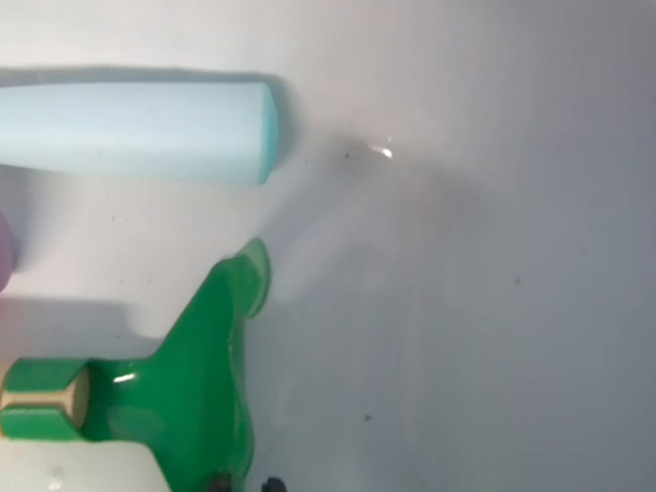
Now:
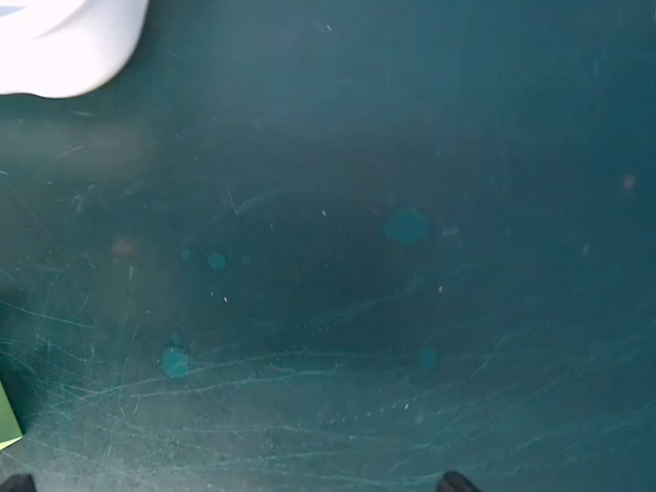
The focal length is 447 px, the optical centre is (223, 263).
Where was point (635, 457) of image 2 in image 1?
out of view
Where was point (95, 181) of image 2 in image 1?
out of view
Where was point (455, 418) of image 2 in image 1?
out of view
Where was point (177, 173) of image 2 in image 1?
out of view
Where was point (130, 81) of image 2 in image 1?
out of view
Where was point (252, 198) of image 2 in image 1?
out of view
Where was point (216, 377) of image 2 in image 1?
out of view
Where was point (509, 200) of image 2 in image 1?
out of view
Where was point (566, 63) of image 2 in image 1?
out of view
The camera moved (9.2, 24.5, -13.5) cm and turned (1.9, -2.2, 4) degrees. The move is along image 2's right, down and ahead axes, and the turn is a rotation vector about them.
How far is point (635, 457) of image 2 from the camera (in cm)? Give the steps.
Match in image 1: out of view, so can't triangulate
Depth ≈ 17.9 cm
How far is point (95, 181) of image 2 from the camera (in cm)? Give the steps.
Match in image 1: out of view, so can't triangulate
Depth ≈ 22.1 cm
